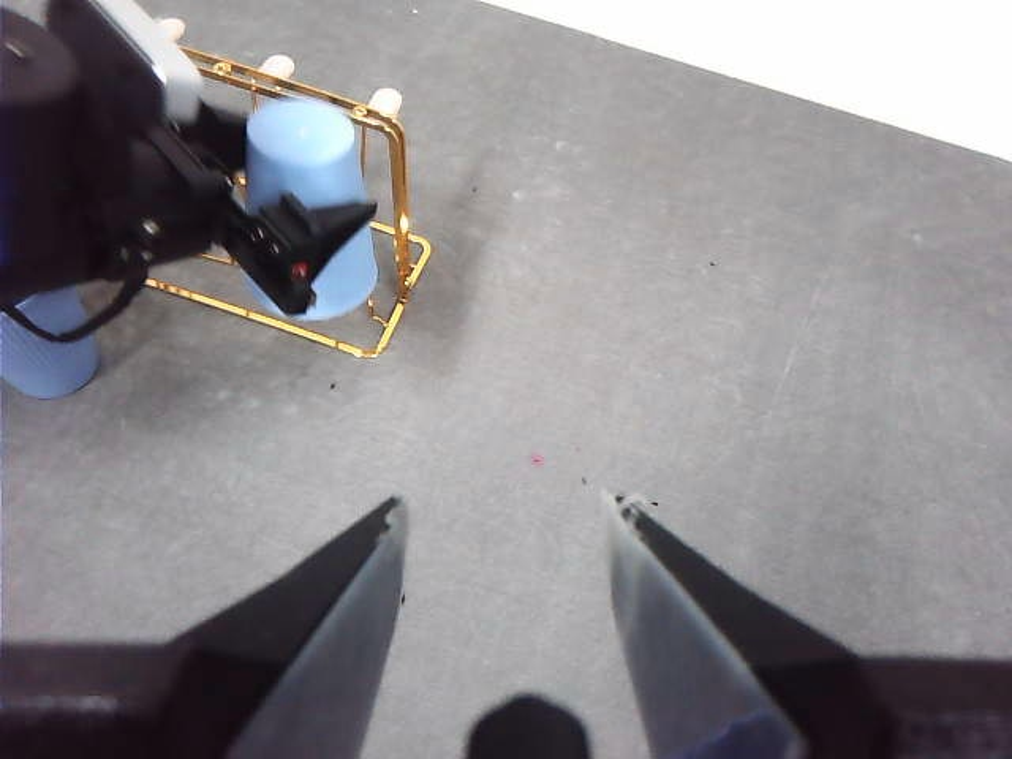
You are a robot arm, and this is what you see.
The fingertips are 331 millimeters off the table.
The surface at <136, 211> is 212 millimeters above the table.
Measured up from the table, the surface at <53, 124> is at 260 millimeters.
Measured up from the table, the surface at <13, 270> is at 208 millimeters.
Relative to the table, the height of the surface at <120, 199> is 219 millimeters.
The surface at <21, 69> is 276 millimeters above the table.
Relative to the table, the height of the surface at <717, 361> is 0 millimeters.
